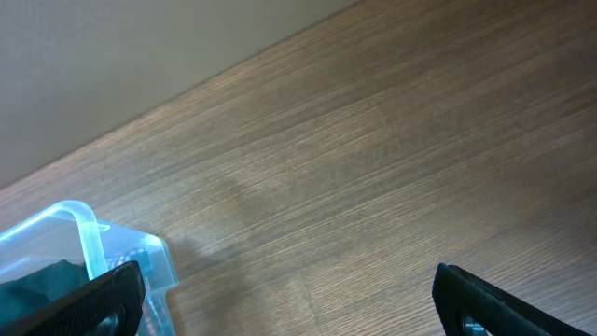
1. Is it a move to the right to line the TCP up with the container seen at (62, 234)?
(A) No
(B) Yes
(A) No
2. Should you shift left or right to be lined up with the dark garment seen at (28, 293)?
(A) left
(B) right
(A) left
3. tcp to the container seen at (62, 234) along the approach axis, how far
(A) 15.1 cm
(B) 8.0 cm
(A) 15.1 cm
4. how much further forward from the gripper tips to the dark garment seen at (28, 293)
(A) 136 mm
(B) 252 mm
(A) 136 mm
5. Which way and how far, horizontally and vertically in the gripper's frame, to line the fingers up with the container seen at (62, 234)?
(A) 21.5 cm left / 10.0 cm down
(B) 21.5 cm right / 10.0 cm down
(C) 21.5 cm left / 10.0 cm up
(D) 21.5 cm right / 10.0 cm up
(A) 21.5 cm left / 10.0 cm down
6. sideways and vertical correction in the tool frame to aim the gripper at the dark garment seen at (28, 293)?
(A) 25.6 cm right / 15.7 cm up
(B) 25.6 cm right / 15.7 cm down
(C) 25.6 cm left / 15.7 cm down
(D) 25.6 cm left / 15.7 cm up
(C) 25.6 cm left / 15.7 cm down
